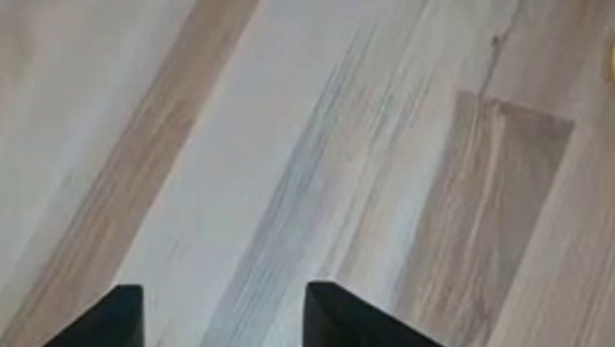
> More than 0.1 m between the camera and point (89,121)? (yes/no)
yes
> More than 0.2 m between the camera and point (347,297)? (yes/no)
no
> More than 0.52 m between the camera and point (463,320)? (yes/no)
no
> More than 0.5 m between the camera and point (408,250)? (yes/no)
no
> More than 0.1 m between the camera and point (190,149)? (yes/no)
yes
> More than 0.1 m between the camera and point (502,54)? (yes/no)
yes
